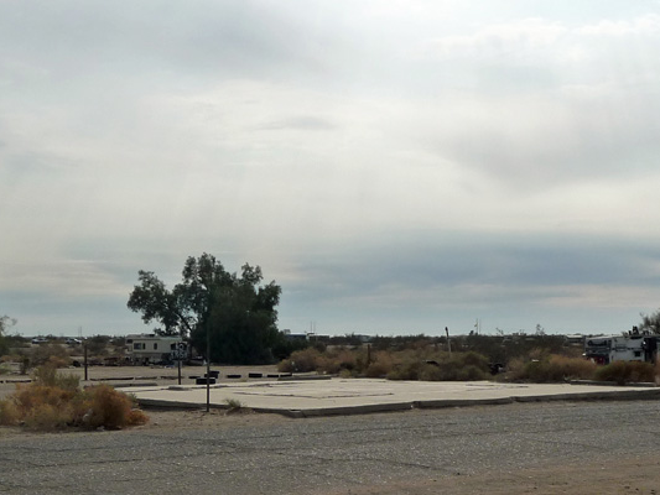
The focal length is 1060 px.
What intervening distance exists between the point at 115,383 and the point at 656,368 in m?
21.0

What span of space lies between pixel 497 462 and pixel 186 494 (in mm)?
5134

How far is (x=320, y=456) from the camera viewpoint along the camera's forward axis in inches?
632

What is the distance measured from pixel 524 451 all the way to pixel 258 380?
29.1 meters

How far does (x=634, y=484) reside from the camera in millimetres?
13195

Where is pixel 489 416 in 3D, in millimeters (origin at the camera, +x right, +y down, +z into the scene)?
(3633, 3853, 24463)

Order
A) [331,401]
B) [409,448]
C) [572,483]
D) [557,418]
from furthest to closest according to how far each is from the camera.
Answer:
[331,401], [557,418], [409,448], [572,483]

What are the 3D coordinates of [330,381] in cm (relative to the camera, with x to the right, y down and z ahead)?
(0, 536, 4249)

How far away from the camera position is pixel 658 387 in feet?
114

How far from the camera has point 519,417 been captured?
23.8 m

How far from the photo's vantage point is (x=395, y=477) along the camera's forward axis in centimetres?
1381

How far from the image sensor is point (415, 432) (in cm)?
2018

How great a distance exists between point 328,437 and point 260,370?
5108 centimetres

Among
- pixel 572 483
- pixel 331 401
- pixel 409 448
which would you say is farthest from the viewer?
pixel 331 401

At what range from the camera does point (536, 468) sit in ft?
48.4

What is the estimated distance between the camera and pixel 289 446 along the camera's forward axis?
57.5 ft

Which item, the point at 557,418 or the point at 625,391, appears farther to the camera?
the point at 625,391

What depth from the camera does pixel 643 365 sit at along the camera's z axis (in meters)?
38.6

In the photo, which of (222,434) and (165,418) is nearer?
(222,434)

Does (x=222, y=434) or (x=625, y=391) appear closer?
(x=222, y=434)

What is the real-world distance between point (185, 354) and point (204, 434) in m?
13.7

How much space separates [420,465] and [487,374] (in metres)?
32.4

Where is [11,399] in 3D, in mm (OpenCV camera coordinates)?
(-7965, 3801, 26290)
